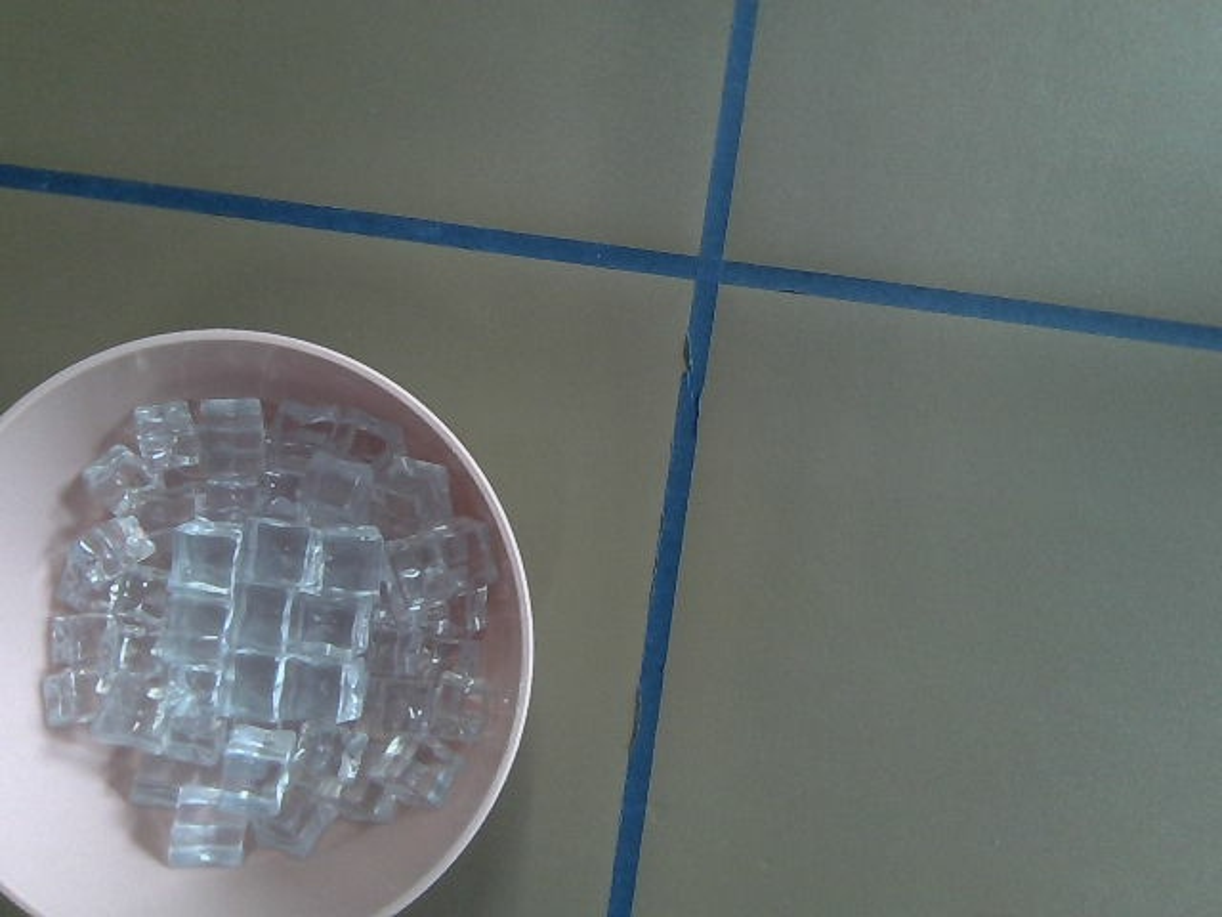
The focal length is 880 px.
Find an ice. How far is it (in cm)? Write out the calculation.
Location: (167, 438)
Edges: (161, 404), (172, 466)
Size in pixels = sqrt((172 - 161)^2 + (466 - 404)^2) = 63 px
True size ≈ 2.3 cm
Depth = focal length * true size / size in pixels = 880 * 2.3 / 63 = 32.1 cm
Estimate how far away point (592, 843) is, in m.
0.372
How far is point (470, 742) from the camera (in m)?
0.323
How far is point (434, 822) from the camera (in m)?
0.312
